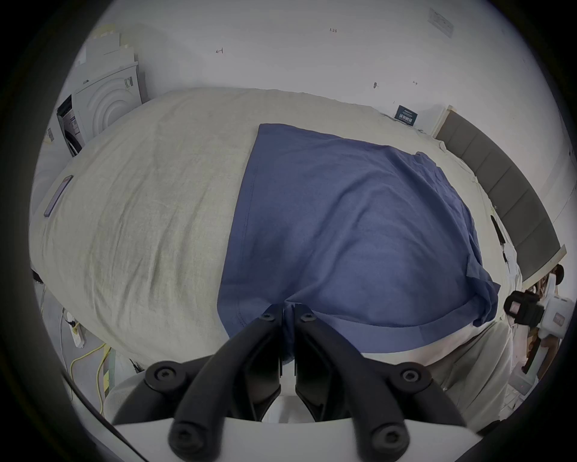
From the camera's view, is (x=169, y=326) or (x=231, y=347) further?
(x=169, y=326)

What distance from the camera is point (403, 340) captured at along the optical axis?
0.155 metres

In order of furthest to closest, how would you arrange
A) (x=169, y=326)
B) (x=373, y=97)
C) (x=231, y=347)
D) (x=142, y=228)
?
(x=373, y=97) > (x=142, y=228) > (x=169, y=326) > (x=231, y=347)

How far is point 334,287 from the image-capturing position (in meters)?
0.183

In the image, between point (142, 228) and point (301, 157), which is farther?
point (301, 157)

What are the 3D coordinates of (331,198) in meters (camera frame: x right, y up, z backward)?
(0.066, 0.051, -0.260)

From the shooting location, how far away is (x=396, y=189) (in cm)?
31.4

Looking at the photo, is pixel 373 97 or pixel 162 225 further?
pixel 373 97

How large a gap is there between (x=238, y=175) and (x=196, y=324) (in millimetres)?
223

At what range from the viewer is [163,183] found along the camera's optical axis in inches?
9.16

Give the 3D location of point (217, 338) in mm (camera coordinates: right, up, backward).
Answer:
(-71, -106, -137)

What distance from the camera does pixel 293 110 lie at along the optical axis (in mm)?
487

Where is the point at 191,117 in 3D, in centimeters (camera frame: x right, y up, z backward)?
(-29.9, 35.0, -39.0)

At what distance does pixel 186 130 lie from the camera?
340 millimetres

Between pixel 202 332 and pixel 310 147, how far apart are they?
1.211 ft

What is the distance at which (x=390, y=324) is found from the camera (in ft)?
0.552

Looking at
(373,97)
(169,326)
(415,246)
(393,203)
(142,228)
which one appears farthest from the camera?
(373,97)

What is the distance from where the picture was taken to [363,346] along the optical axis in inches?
5.88

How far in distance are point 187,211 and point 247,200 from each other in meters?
0.088

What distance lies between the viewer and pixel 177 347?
0.122 meters

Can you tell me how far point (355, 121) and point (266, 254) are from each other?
2.081 ft

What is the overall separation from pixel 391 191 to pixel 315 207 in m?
0.190

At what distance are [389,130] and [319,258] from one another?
72.6 centimetres
